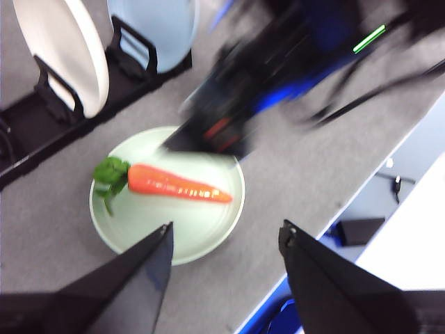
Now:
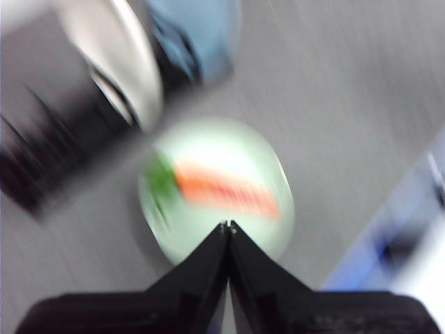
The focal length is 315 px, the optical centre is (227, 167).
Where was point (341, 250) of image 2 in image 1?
hidden
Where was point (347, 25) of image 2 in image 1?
hidden
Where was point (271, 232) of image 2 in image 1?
[223, 222]
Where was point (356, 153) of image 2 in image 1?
[309, 141]
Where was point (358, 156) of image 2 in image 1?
[311, 145]
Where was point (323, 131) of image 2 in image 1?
[278, 119]
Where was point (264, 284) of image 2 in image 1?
on the gripper
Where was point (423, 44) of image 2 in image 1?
hidden
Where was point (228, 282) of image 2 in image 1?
on the gripper
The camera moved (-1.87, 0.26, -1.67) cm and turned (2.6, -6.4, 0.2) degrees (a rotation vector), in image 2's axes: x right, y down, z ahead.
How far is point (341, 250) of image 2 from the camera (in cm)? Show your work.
In image 1: hidden, so can't triangulate
Estimated depth ≈ 41.6 cm
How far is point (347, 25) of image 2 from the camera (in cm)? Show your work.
In image 1: hidden, so can't triangulate
Estimated depth ≈ 64.8 cm
